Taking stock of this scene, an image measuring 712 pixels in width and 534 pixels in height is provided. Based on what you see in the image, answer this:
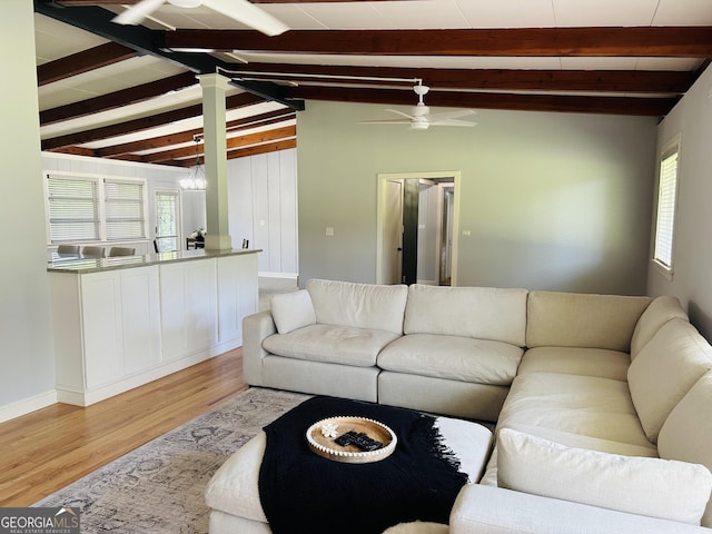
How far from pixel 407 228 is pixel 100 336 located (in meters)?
5.65

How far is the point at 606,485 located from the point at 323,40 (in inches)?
150

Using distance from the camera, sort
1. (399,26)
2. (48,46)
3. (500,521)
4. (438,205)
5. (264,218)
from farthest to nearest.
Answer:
(264,218)
(438,205)
(48,46)
(399,26)
(500,521)

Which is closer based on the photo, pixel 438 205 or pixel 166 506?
pixel 166 506

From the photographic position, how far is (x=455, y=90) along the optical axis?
19.3 feet

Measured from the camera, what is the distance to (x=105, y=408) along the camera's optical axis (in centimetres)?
356

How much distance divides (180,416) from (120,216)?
778 centimetres

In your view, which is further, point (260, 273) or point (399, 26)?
point (260, 273)

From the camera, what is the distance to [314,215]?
7441mm

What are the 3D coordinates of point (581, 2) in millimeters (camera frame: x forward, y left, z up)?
(2836, -1293, 1517)

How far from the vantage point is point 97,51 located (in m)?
4.69

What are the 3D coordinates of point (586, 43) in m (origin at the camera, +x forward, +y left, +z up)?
(3.25, -1.52, 1.47)

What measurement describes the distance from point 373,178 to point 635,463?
607 centimetres

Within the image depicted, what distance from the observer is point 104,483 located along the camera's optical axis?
2564 mm

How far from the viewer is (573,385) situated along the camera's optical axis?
8.98 feet

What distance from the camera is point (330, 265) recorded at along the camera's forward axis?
24.3 ft

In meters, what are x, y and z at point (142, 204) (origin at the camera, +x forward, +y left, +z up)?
(10.50, 4.53, 1.34)

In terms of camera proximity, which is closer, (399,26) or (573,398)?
(573,398)

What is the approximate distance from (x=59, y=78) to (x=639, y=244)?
661 cm

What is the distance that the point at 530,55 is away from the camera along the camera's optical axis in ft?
11.4

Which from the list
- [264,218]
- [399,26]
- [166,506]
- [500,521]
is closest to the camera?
[500,521]

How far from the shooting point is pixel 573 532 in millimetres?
1088

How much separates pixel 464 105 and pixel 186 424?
477 cm
